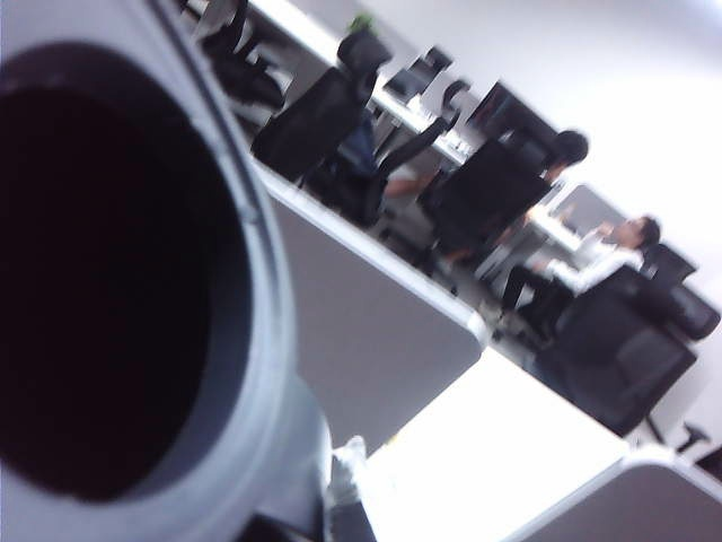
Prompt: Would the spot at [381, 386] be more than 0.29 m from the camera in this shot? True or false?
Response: True.

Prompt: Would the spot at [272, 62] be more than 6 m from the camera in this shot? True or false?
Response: False.

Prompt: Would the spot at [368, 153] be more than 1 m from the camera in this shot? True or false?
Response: True.

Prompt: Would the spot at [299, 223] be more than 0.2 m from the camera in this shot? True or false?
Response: True.

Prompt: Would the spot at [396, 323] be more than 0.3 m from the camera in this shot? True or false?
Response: True.

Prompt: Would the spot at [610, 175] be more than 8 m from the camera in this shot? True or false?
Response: False.

